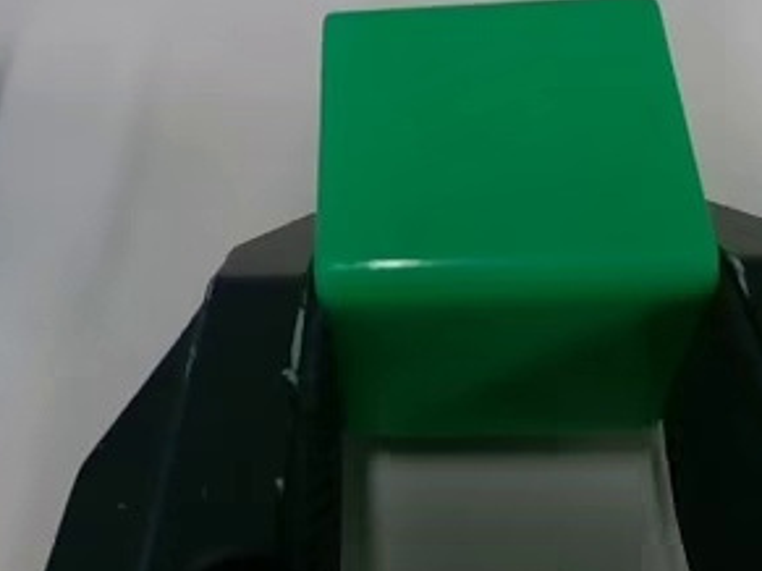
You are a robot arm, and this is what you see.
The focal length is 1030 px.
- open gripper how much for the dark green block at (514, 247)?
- Close to 2.9 centimetres.
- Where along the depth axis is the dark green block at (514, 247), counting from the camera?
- Looks like 7.5 centimetres.
